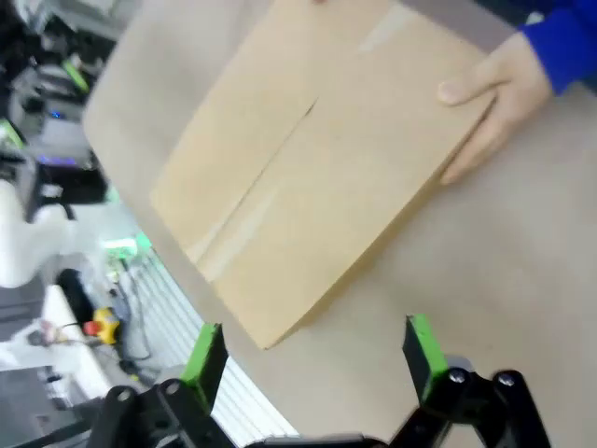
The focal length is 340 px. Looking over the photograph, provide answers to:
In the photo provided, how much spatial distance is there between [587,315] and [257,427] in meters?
0.649

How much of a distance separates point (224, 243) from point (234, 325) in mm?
178

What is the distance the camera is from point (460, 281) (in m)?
0.341

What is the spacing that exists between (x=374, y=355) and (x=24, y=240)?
2.099 ft

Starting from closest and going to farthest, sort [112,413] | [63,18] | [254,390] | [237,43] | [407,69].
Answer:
[112,413]
[407,69]
[237,43]
[254,390]
[63,18]

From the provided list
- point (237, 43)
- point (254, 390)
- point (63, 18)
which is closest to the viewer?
point (237, 43)

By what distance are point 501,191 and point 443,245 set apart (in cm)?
8.9

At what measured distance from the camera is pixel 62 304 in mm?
828

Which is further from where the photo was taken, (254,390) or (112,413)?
(254,390)

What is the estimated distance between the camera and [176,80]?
1.718 feet

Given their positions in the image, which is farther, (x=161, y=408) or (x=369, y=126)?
(x=369, y=126)

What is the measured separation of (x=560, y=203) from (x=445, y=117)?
0.176 meters

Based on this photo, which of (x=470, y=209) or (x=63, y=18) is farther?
(x=63, y=18)

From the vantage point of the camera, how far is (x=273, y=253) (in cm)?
32.8

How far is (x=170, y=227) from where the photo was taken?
39.6 cm

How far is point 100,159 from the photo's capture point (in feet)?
2.094

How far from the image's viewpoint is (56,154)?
178.4cm

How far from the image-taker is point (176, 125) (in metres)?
0.524

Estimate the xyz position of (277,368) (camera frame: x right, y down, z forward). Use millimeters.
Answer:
(-31, 192, 450)

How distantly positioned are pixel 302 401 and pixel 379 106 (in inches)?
15.25

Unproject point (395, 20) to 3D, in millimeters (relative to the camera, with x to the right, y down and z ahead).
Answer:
(88, -193, 257)

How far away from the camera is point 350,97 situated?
0.287m

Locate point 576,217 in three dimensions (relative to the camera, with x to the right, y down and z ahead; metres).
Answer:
(0.299, -0.015, 0.277)
